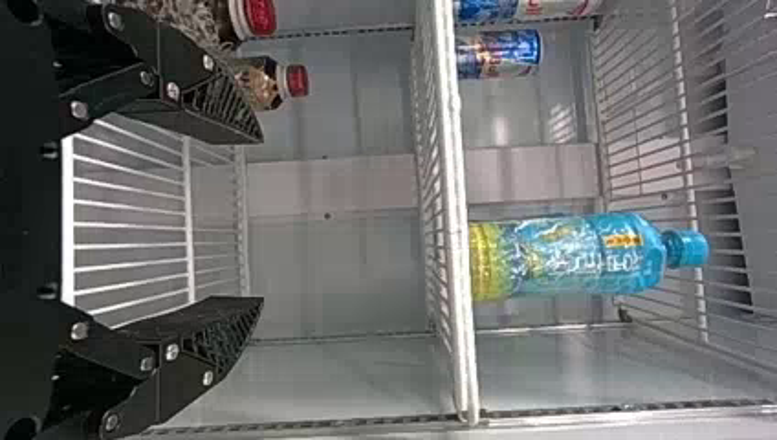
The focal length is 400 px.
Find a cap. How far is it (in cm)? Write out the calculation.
Location: (686, 242)
Opposite edges: (668, 250), (708, 246)
Size in pixels = sqrt((708 - 668)^2 + (250 - 246)^2) = 40 px
Actual size: about 3.3 cm
Distance = focal length * actual size / size in pixels = 400 * 3.3 / 40 = 33.0 cm
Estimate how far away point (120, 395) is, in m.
0.10
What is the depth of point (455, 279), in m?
0.27
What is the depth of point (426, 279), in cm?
59.2
